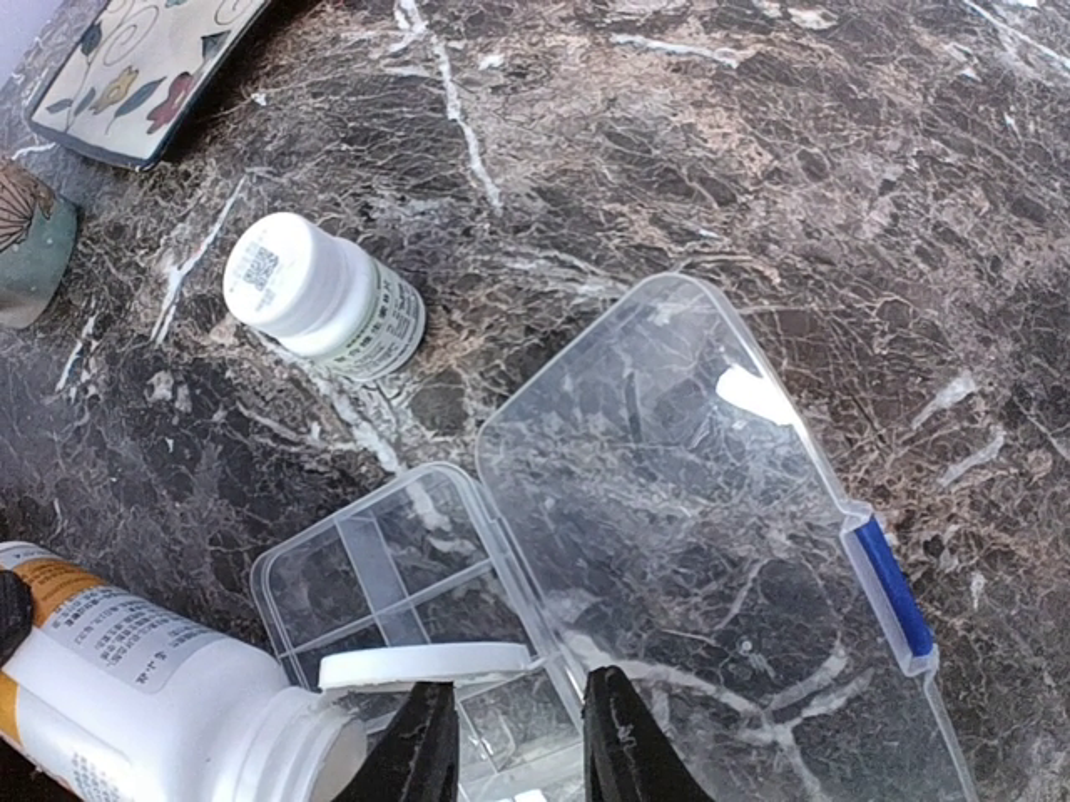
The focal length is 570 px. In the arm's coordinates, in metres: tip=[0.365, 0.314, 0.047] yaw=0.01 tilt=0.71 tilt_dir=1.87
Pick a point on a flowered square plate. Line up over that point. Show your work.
Flowered square plate: pixel (117, 101)
Going straight down, the gripper lands at: (557, 654)
Error right in the image ≈ -0.219 m
Error up in the image ≈ 0.231 m
Image right, in the arm's axes = (cos(yaw), sin(yaw)) = (cos(0.01), sin(0.01)) = (1.000, 0.010)
Image up, in the arm's axes = (-sin(yaw), cos(yaw)) = (-0.010, 1.000)
Move = error right * image right + error up * image up = -0.219 * (1.000, 0.010) + 0.231 * (-0.010, 1.000) = (-0.221, 0.229) m
New position = tip + move = (0.365, 0.314) + (-0.221, 0.229) = (0.144, 0.543) m
Distance to move = sqrt((-0.221)^2 + 0.229^2) = 0.318 m
Already lined up (within 0.02 m)? 0.318 >= 0.02, so no
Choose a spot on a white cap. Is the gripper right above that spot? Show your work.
White cap: pixel (288, 279)
Going straight down, the gripper lands at: (557, 654)
Error right in the image ≈ -0.044 m
Error up in the image ≈ 0.077 m
Image right, in the arm's axes = (cos(yaw), sin(yaw)) = (cos(0.01), sin(0.01)) = (1.000, 0.010)
Image up, in the arm's axes = (-sin(yaw), cos(yaw)) = (-0.010, 1.000)
Move = error right * image right + error up * image up = -0.044 * (1.000, 0.010) + 0.077 * (-0.010, 1.000) = (-0.045, 0.077) m
New position = tip + move = (0.365, 0.314) + (-0.045, 0.077) = (0.320, 0.391) m
Distance to move = sqrt((-0.045)^2 + 0.077^2) = 0.089 m
Lined up (within 0.02 m)? 0.089 >= 0.02, so no
